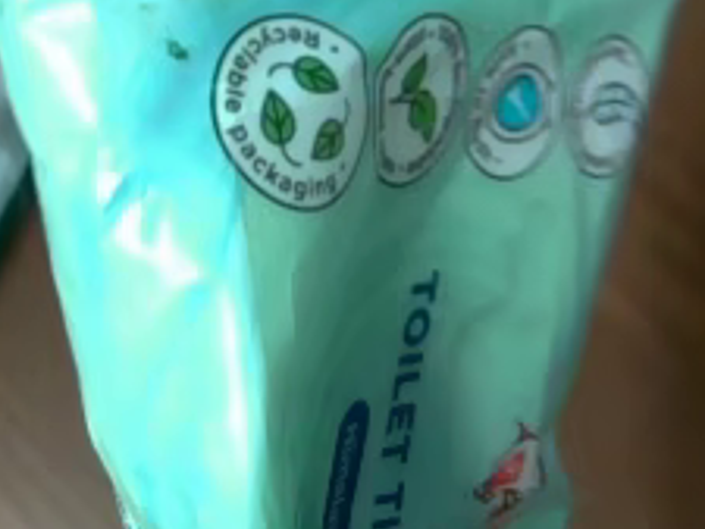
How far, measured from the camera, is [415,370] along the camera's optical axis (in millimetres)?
106

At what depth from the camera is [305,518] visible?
87mm

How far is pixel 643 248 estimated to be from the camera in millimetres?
344

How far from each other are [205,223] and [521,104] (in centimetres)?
4.2

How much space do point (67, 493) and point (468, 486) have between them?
9.24 inches

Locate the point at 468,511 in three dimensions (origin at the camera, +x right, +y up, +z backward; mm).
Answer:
(13, -28, -116)

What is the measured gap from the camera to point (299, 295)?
0.279ft

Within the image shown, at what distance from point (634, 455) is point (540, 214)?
23.0cm

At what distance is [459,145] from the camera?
104mm

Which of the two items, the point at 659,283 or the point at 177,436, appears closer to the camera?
the point at 177,436

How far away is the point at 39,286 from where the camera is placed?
0.34 m

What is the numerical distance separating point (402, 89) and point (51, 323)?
0.870 ft

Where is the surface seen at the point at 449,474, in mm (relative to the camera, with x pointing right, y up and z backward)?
(10, -23, -112)

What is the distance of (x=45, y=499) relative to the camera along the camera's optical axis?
318mm

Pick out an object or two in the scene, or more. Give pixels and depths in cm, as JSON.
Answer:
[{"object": "tissue pack", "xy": [311, 192], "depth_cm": 8.6}]

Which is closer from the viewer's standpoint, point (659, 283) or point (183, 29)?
point (183, 29)

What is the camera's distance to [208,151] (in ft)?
0.27

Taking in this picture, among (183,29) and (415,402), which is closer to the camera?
(183,29)
